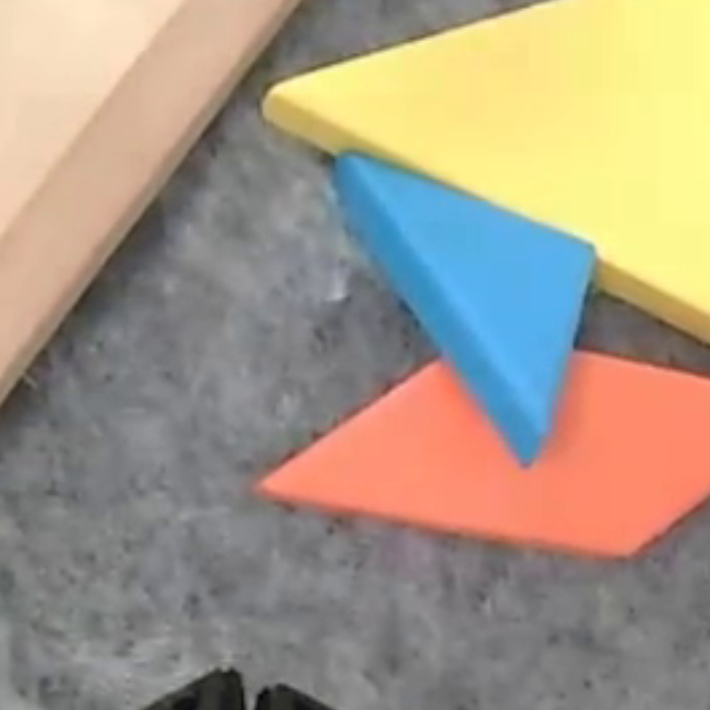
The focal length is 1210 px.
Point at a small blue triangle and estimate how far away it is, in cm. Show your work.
Location: (491, 282)
Opposite edges: (418, 321), (548, 225)
Apparent size = √((548 − 418)² + (321 − 225)²) = 162 px
Real size ≈ 2.1 cm
Distance = focal length × real size / apparent size = 1210 × 2.1 / 162 = 15.7 cm
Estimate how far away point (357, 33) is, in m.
0.162
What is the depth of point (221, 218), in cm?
15.6
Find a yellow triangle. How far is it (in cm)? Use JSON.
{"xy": [665, 148], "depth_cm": 15.8}
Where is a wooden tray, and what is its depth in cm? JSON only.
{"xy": [105, 178], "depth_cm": 14.6}
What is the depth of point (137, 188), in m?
0.146
